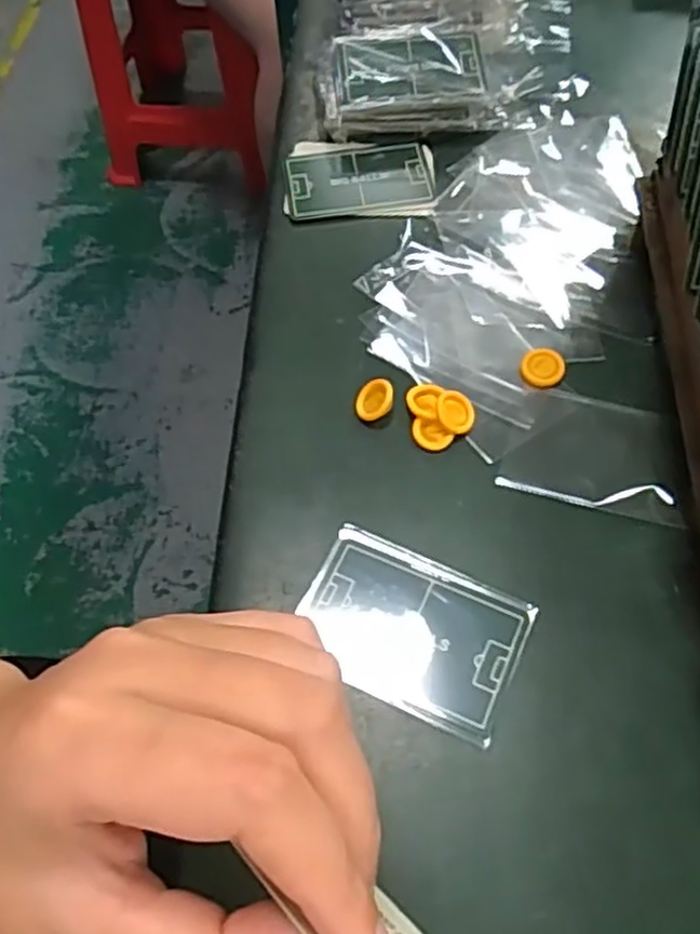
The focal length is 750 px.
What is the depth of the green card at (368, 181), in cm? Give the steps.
Opposite edges: (285, 183), (435, 182)
True span: about 8.9 cm
Span in the image = sqrt((435 - 285)^2 + (183 - 182)^2) = 150 px
Distance = focal length * true span / span in the image = 750 * 8.9 / 150 = 44.5 cm
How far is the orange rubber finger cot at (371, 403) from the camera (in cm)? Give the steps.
Opposite edges: (374, 378), (374, 423)
True span: about 2.1 cm
Span in the image = 423 - 378 = 45 px
Distance = focal length * true span / span in the image = 750 * 2.1 / 45 = 35.0 cm
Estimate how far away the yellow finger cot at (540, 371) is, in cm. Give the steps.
Opposite edges: (519, 368), (566, 368)
True span: about 2.3 cm
Span in the image = 566 - 519 = 47 px
Distance = focal length * true span / span in the image = 750 * 2.3 / 47 = 36.7 cm
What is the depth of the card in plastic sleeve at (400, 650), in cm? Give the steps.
Opposite edges: (308, 587), (509, 678)
True span: about 9.0 cm
Span in the image = sqrt((509 - 308)^2 + (678 - 587)^2) = 221 px
Distance = focal length * true span / span in the image = 750 * 9.0 / 221 = 30.5 cm
